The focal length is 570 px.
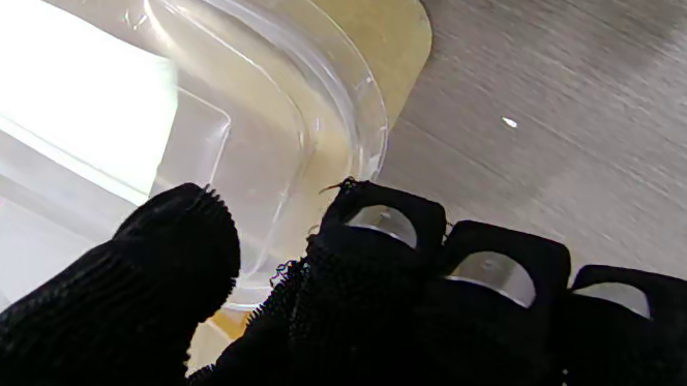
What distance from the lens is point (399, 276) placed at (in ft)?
0.313

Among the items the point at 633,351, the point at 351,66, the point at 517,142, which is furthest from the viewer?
the point at 517,142

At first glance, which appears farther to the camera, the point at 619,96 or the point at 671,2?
the point at 619,96

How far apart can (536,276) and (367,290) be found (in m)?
0.029

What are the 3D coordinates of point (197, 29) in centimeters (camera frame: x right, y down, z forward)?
(-3.6, -4.0, 13.2)

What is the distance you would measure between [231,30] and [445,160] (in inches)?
4.62

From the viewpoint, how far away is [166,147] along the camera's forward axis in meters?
0.180

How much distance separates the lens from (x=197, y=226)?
0.355 feet

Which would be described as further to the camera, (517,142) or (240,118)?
(517,142)

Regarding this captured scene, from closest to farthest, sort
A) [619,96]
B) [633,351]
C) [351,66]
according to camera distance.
[633,351]
[351,66]
[619,96]

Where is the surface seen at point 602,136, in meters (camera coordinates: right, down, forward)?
(0.077, -0.018, 0.177)

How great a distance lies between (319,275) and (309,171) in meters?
0.075

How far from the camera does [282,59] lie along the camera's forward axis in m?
0.131

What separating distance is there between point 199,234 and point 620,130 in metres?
0.129

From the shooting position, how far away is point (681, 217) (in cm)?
18.6

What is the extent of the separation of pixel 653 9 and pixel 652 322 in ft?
0.272

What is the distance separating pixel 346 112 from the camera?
137mm

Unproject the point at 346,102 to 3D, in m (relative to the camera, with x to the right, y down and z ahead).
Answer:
(0.000, -0.022, 0.135)

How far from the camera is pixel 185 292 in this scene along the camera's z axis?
9.7cm

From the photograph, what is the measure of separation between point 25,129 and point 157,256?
0.415ft

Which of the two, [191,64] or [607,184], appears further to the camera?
[607,184]

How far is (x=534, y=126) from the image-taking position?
18.8 centimetres

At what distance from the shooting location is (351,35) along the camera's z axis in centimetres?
15.2
